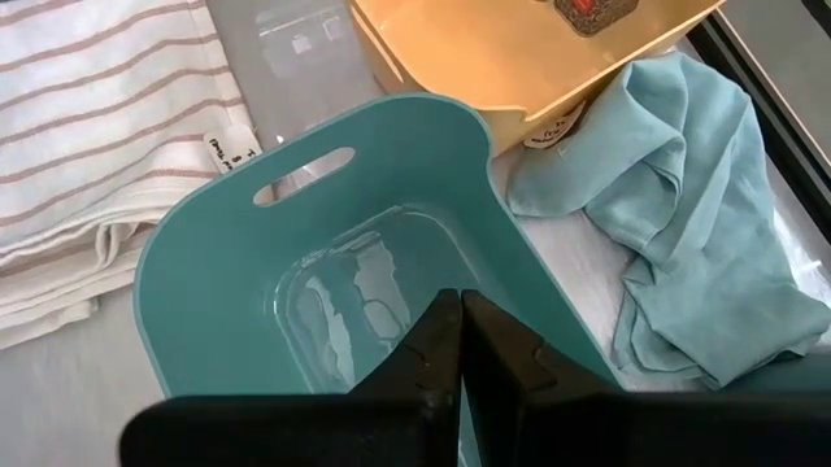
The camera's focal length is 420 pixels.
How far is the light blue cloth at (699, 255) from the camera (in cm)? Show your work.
Physical size ≈ 19.5 cm
Opposite edges: (596, 102), (769, 359)
Size in pixels = sqrt((769 - 596)^2 + (359 - 102)^2) = 310 px
Depth = focal length * physical size / size in pixels = 420 * 19.5 / 310 = 26.4 cm
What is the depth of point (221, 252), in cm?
23.5
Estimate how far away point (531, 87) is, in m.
0.343
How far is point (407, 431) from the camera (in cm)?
3.4
